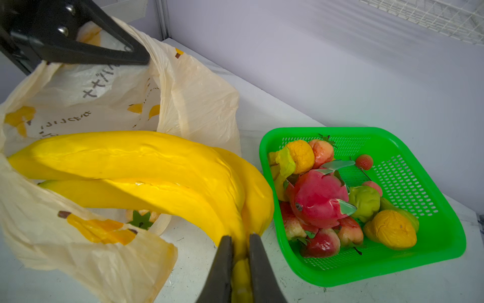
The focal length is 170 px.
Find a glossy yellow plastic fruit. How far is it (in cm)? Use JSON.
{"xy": [390, 229], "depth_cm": 31.0}
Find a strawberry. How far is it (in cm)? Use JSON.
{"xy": [363, 161], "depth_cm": 45.1}
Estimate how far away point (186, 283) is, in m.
0.289
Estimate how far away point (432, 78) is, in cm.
36.5
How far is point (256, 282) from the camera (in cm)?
6.2
